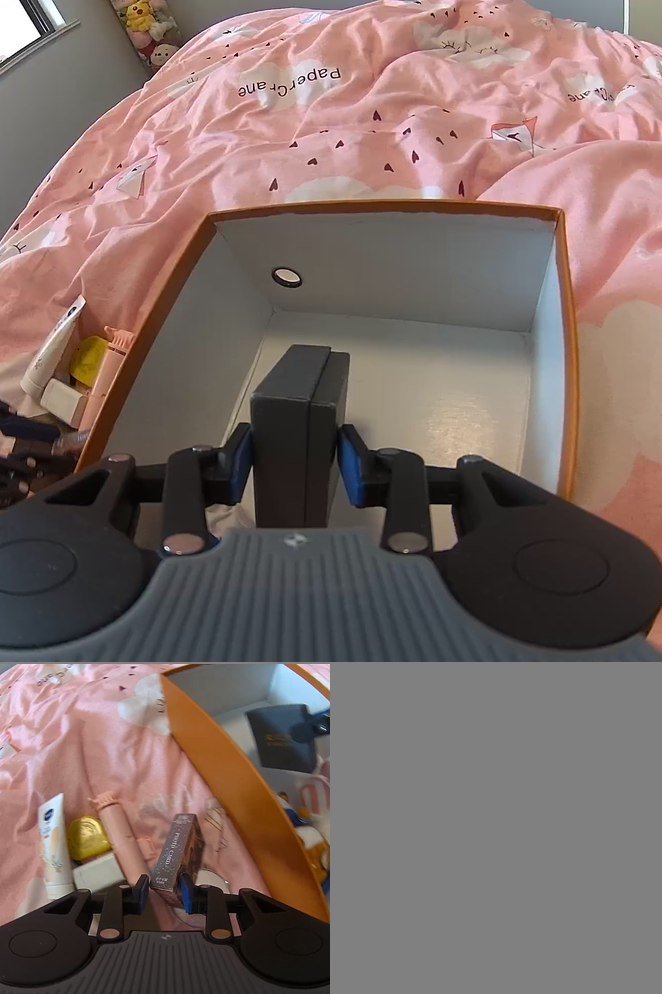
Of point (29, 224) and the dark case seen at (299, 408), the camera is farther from point (29, 224).
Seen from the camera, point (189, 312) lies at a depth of 23.6 cm.
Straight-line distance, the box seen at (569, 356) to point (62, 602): 16.9 cm.
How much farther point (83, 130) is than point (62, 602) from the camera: 135.7 cm.
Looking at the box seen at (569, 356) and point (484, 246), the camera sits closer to the box seen at (569, 356).
